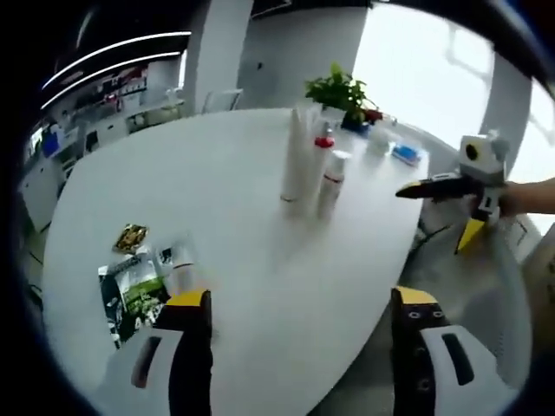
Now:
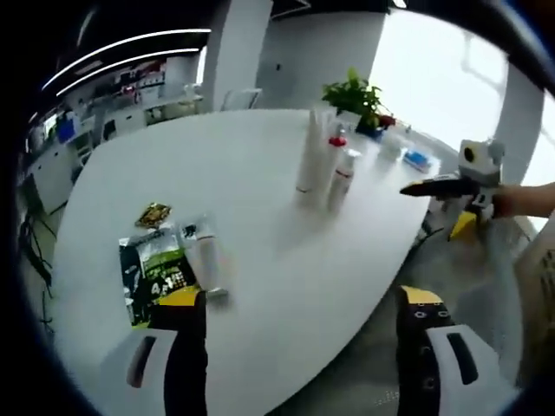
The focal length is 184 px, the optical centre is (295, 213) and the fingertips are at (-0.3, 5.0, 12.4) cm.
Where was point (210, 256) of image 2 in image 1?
[188, 287]
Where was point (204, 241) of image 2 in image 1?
[181, 269]
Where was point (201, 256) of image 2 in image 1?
[179, 287]
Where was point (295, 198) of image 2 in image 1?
[280, 208]
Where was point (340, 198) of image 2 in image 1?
[331, 204]
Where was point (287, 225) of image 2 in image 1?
[273, 240]
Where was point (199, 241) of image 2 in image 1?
[176, 269]
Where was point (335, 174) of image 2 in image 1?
[323, 179]
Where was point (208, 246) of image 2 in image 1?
[185, 275]
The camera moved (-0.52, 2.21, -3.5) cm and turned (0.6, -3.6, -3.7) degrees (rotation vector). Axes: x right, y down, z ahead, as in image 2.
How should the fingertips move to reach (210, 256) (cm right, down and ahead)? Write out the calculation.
Match in image 1: (188, 287)
Lens distortion: too large to triangulate
Estimated depth ≈ 20.8 cm
Right of the camera ≈ -10.6 cm
Down from the camera ≈ 5.4 cm
Offset = (right, down, depth) − fingertips = (-10.6, 5.4, 20.8) − (-0.3, 5.0, 12.4) = (-10.3, 0.4, 8.4) cm
Between the fingers? no
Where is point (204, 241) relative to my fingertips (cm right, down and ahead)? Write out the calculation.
Match in image 1: (181, 269)
Lens distortion: too large to triangulate
Estimated depth ≈ 21.8 cm
Right of the camera ≈ -12.0 cm
Down from the camera ≈ 3.7 cm
Offset = (right, down, depth) − fingertips = (-12.0, 3.7, 21.8) − (-0.3, 5.0, 12.4) = (-11.7, -1.3, 9.4) cm
Between the fingers? no
